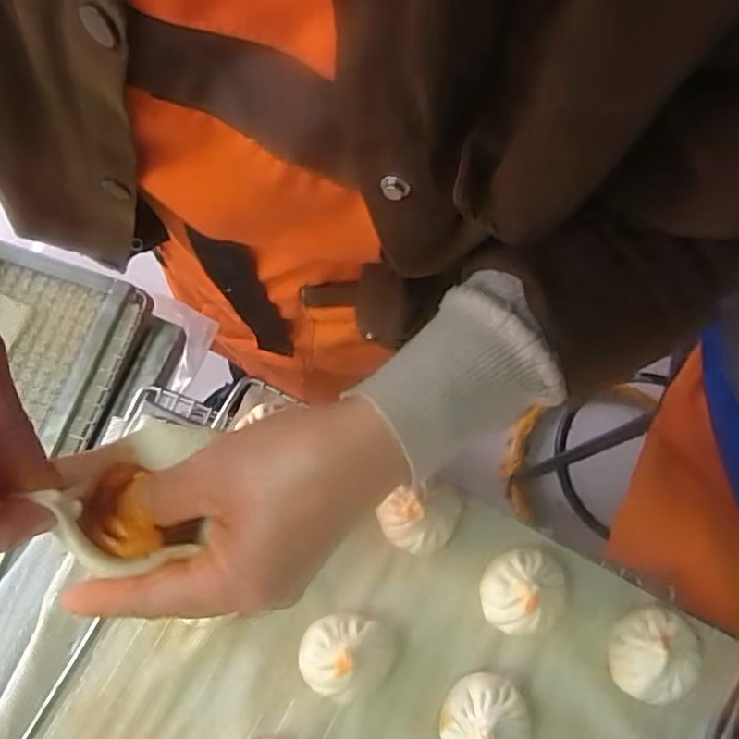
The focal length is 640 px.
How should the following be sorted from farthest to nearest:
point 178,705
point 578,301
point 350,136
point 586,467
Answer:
point 586,467 → point 178,705 → point 578,301 → point 350,136

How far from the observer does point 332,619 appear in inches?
15.33

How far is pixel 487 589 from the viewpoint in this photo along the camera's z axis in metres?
0.410

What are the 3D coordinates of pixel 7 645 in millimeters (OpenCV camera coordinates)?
(-250, 190, 413)

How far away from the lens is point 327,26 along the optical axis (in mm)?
206

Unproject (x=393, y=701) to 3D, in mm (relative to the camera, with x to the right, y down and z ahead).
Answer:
(15, 213, 399)

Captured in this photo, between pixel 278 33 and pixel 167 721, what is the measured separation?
388 millimetres

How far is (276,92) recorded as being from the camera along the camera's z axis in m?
0.232

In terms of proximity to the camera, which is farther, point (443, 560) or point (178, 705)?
point (443, 560)

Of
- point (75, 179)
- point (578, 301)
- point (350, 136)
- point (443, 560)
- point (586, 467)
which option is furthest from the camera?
point (586, 467)

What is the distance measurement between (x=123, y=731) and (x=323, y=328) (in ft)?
1.017

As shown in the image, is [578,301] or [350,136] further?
[578,301]

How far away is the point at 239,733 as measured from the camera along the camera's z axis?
38.6cm

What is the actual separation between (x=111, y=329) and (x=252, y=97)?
315mm

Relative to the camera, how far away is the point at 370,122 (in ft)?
0.663

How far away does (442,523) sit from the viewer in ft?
1.343

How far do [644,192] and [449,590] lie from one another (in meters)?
0.301

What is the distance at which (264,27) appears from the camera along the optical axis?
0.690 ft

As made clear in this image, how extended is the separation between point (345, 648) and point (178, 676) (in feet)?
0.378

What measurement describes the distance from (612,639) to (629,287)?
10.57 inches

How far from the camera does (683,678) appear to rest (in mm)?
387

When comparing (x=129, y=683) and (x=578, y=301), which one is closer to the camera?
(x=578, y=301)

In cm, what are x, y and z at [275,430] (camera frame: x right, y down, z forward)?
(-3.4, 2.2, 22.7)
